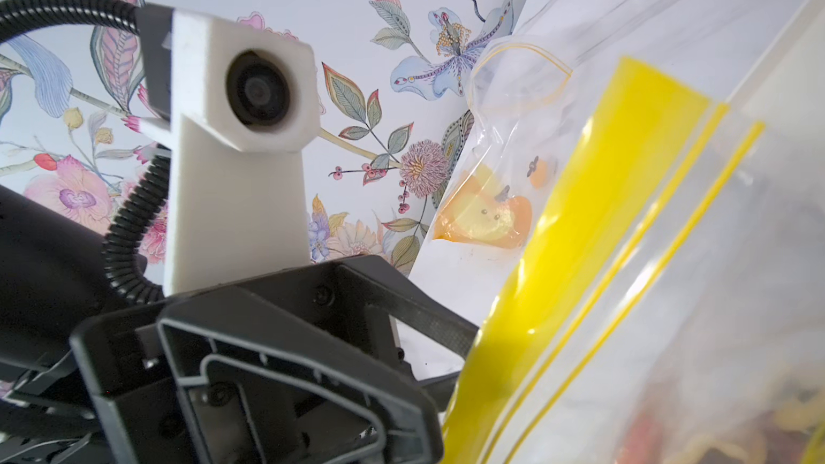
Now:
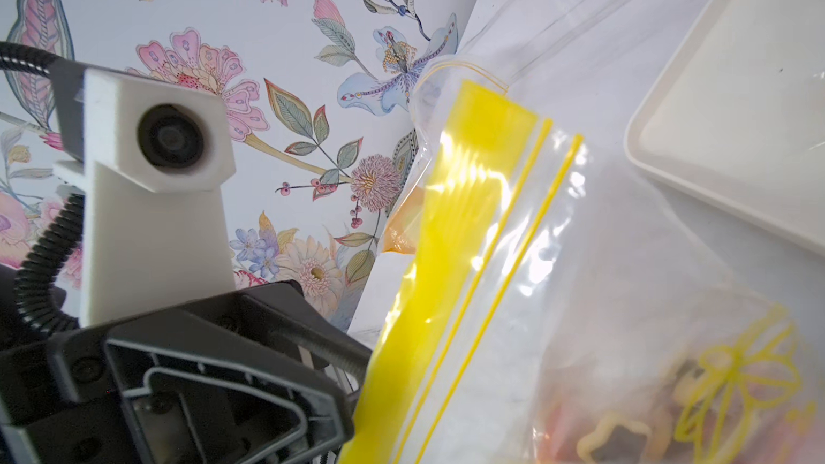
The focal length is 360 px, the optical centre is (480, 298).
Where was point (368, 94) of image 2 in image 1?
[421, 78]
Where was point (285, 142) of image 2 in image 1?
[339, 126]
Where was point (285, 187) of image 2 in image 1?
[338, 171]
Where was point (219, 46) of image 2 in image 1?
[281, 31]
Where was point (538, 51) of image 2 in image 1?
[606, 32]
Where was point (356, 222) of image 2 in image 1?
[403, 207]
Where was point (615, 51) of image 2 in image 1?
[698, 32]
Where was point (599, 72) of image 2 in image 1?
[679, 55]
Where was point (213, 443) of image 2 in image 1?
moved
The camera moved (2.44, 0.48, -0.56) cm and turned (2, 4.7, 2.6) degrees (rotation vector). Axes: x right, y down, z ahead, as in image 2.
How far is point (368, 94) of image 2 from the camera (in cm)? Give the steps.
Match in image 1: (421, 78)
Lens distortion: small, but non-square pixels can throw off triangulation
Estimated depth ~ 57.8 cm
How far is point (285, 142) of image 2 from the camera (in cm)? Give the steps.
Match in image 1: (339, 126)
Lens distortion: small, but non-square pixels can throw off triangulation
Estimated depth ~ 54.0 cm
